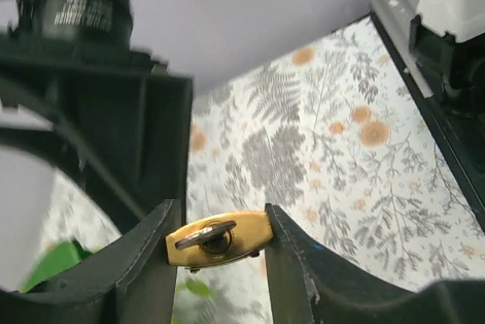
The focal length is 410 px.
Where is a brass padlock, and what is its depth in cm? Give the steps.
Location: (234, 239)
Edge pixels: (167, 254), (271, 226)
Apparent size = √((271 − 167)² + (254 − 226)²) = 108 px
Actual size ≈ 3.1 cm
Depth = focal length × actual size / apparent size = 410 × 3.1 / 108 = 11.8 cm
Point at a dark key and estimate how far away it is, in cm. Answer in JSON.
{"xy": [203, 232], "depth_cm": 10.8}
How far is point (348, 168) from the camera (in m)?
0.545
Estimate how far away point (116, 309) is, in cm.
6.5
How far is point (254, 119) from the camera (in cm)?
67.8
